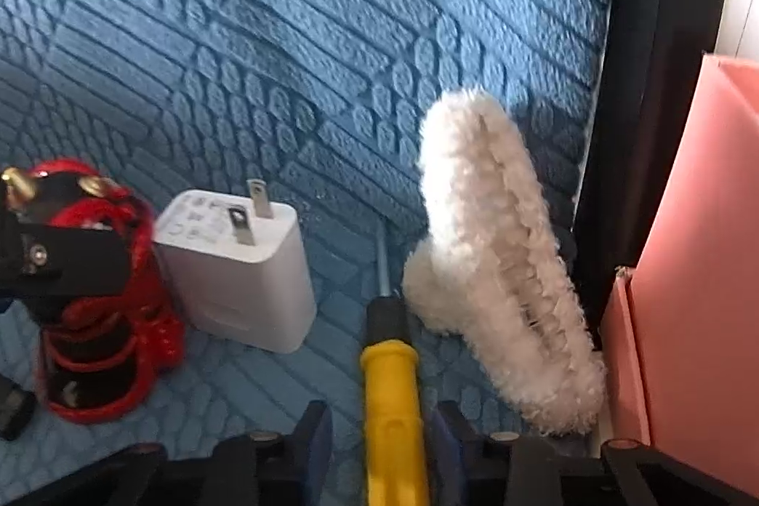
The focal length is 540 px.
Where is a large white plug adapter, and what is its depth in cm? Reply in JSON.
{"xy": [231, 256], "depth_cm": 16.5}
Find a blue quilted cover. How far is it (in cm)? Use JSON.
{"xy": [174, 13], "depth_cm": 16.6}
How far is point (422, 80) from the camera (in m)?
0.174
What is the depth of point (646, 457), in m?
0.081
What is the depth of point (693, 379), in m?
0.117
